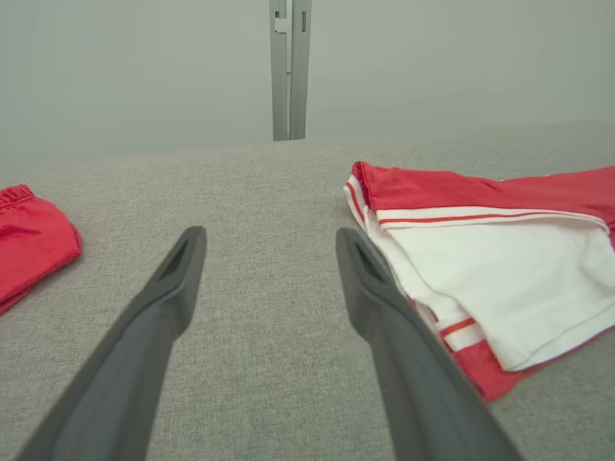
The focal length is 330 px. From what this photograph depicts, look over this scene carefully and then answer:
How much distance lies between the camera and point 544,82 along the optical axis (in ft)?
2.766

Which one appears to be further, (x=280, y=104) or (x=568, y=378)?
(x=280, y=104)

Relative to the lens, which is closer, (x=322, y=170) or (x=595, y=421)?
(x=595, y=421)

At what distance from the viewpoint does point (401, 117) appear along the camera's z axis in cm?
80.7

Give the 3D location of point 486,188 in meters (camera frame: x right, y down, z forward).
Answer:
(0.156, -0.038, 0.309)

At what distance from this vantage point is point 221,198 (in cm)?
31.0

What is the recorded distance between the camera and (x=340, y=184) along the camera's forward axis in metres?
0.338

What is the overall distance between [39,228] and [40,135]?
0.564 m

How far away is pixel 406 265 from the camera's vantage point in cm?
26.0

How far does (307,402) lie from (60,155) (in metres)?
0.766

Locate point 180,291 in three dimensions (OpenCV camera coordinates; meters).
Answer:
(-0.031, 0.015, 0.077)

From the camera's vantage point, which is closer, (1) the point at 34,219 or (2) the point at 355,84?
(1) the point at 34,219

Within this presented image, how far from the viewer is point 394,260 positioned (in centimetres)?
26.0

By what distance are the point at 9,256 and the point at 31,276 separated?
3.0cm

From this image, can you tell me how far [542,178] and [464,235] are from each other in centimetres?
13.1

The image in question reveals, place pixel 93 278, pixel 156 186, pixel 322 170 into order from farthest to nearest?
1. pixel 322 170
2. pixel 156 186
3. pixel 93 278

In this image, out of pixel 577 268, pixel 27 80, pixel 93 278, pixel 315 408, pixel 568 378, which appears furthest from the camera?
pixel 27 80

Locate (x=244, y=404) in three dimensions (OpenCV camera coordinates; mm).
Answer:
(-34, 92, 172)

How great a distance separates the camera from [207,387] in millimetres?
176

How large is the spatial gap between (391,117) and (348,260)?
0.778m

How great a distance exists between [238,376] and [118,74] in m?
0.662

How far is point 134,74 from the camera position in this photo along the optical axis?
601 mm

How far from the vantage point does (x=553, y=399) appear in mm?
191
